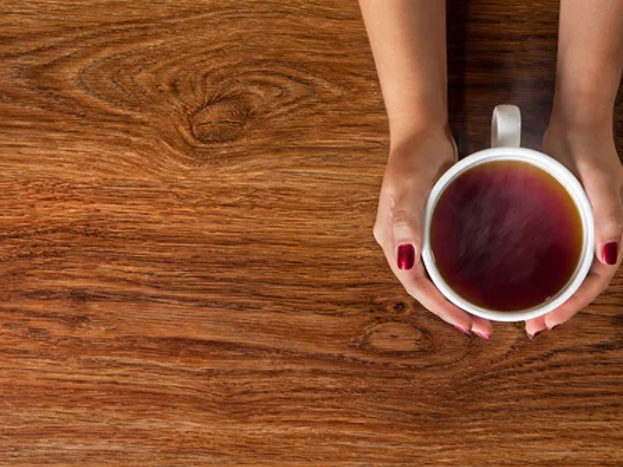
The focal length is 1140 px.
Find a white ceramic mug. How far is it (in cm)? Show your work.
Position in the image: (541, 161)
Edges: (508, 106), (519, 319)
Apparent size = sqrt((519 - 508)**2 + (319 - 106)**2) = 213 px
True size ~ 14.2 cm
Depth = focal length * true size / apparent size = 1140 * 14.2 / 213 = 76.0 cm
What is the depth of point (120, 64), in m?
0.884
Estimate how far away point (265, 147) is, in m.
0.879
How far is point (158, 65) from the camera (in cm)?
88.5
